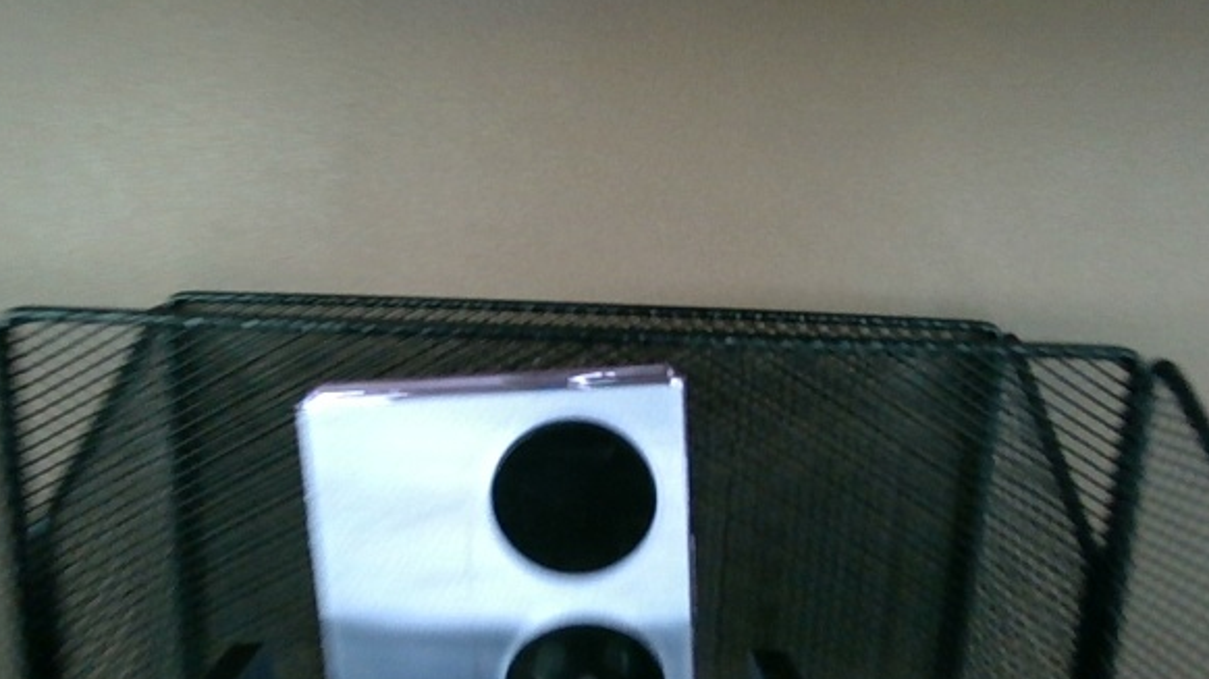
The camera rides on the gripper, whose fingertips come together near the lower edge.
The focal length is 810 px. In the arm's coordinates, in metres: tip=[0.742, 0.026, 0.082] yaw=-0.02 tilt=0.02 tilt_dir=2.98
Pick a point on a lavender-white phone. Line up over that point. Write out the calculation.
Lavender-white phone: at (499, 582)
Spot straight below the gripper: (517, 669)
Gap right in the image ≈ -0.002 m
Gap up in the image ≈ 0.021 m
Image right, in the arm's axes = (cos(yaw), sin(yaw)) = (cos(-0.02), sin(-0.02)) = (1.000, -0.020)
Image up, in the arm's axes = (-sin(yaw), cos(yaw)) = (0.020, 1.000)
Move = gap right × image right + gap up × image up = -0.002 × (1.000, -0.020) + 0.021 × (0.020, 1.000) = (-0.002, 0.021) m
Target = tip + move = (0.742, 0.026) + (-0.002, 0.021) = (0.740, 0.047) m
Distance to move = √((-0.002)² + 0.021²) = 0.021 m
Lined up before the move (within 0.02 m)? 0.021 ≥ 0.02, so no
